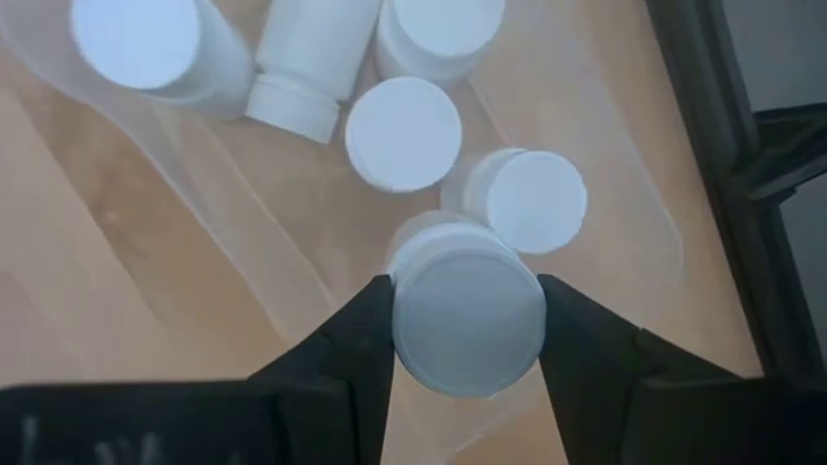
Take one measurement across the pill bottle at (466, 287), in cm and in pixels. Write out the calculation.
Actual span ≈ 4.1 cm
Edges: (464, 223), (472, 396)
Span in the image = √((472 − 464)² + (396 − 223)²) = 173 px
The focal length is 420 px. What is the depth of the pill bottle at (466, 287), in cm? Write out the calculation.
Distance from the camera = focal length × actual span ÷ span in the image = 420 × 4.1 ÷ 173 = 10.0 cm
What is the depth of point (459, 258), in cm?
9.2
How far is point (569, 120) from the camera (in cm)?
21.8
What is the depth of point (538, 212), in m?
0.145
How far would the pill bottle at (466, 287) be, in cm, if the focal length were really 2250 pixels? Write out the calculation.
Distance from the camera = focal length × actual span ÷ span in the image = 2250 × 4.1 ÷ 173 = 53.3 cm
